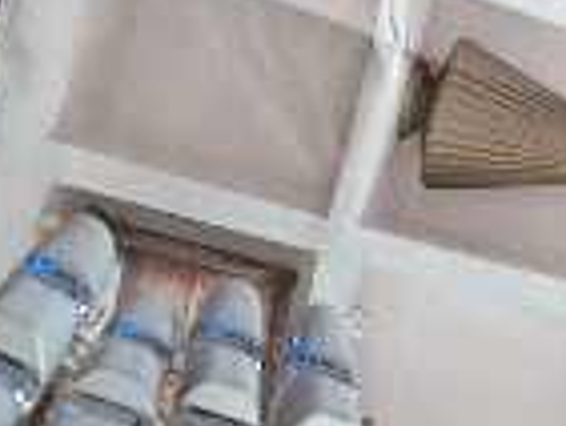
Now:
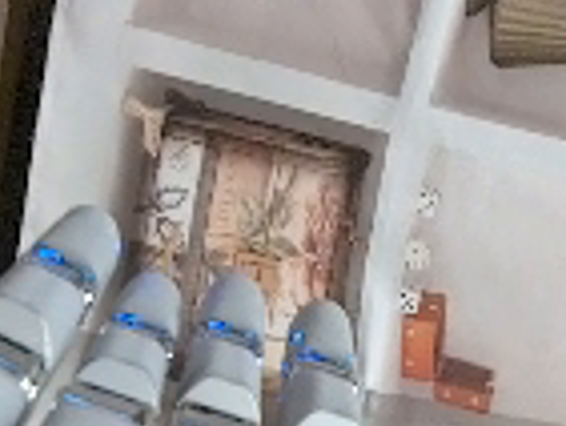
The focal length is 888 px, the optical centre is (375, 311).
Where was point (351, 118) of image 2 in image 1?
[280, 238]
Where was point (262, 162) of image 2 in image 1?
[185, 281]
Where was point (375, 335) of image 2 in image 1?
out of view
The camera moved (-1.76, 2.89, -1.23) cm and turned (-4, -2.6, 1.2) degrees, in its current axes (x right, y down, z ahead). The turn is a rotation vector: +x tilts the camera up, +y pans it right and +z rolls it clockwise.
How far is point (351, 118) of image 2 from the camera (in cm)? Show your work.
Same point in image 1: (280, 238)
Lens distortion: small, but non-square pixels can throw off triangulation
Estimated depth: about 48.0 cm
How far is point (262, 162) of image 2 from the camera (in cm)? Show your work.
Same point in image 1: (185, 281)
Lens distortion: small, but non-square pixels can throw off triangulation
Estimated depth: about 47.2 cm
